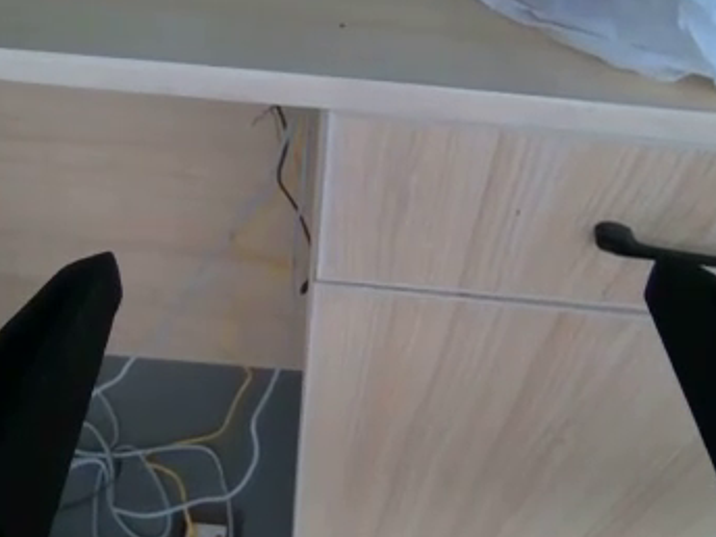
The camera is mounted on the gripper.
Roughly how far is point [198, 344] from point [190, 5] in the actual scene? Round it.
37 in
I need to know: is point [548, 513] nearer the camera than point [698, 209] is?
no
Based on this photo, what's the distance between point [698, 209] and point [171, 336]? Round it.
40 in
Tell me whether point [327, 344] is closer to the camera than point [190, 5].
no
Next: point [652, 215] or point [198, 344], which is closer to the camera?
point [652, 215]
